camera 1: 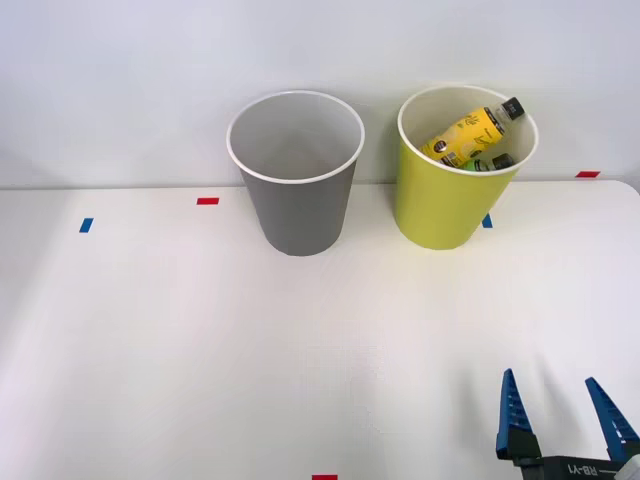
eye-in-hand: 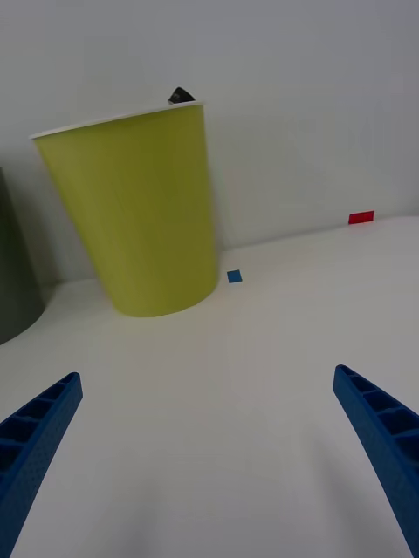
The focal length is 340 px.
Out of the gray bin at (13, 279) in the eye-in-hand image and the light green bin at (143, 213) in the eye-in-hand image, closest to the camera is the light green bin.
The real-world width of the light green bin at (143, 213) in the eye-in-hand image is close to 16.8 cm.
